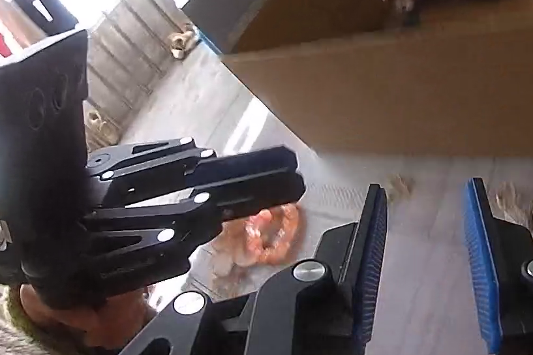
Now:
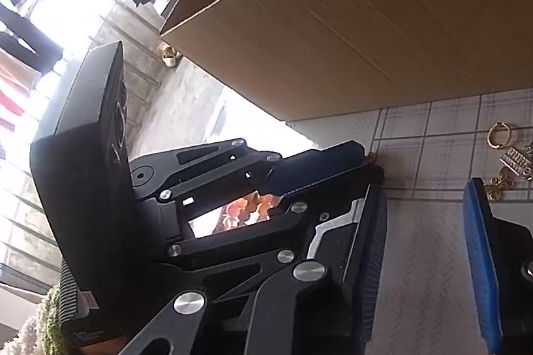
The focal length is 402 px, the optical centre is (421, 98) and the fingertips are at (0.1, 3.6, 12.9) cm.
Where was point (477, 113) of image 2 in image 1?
[490, 174]
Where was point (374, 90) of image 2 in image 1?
[402, 139]
